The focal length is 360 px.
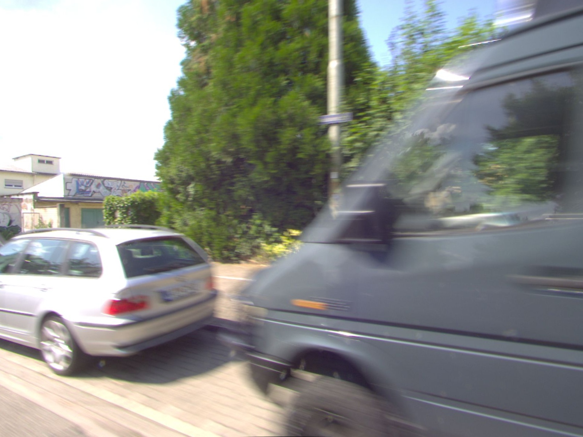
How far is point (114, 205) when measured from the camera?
58.6ft

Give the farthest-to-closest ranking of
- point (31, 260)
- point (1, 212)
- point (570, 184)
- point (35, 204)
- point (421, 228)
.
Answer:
1. point (35, 204)
2. point (1, 212)
3. point (31, 260)
4. point (570, 184)
5. point (421, 228)

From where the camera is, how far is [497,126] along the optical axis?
2841 millimetres

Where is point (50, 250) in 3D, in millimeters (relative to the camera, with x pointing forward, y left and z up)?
(4285, 2920, -378)

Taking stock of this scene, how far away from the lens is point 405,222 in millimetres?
1651

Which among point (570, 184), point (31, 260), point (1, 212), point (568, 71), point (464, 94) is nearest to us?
point (568, 71)

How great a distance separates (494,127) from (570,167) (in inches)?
22.9

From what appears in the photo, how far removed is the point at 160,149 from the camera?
12078 millimetres

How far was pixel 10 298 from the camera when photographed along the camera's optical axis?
394 cm

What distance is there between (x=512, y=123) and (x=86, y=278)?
3990 mm

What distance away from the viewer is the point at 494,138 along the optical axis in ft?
9.50

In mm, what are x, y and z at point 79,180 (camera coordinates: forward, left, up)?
(29599, 17692, 3032)

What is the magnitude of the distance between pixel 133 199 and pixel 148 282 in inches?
603

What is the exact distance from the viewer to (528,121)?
108 inches

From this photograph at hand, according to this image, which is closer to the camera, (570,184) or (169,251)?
(570,184)

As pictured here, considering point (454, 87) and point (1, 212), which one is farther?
point (1, 212)

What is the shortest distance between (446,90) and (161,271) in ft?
10.3

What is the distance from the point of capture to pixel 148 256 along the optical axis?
4.42 metres

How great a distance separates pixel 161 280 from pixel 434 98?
9.97 ft

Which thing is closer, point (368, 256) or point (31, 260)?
point (368, 256)

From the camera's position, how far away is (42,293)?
12.0ft

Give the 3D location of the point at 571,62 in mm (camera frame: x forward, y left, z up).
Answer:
(1333, -1022, 545)

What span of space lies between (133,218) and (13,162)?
44.4 metres
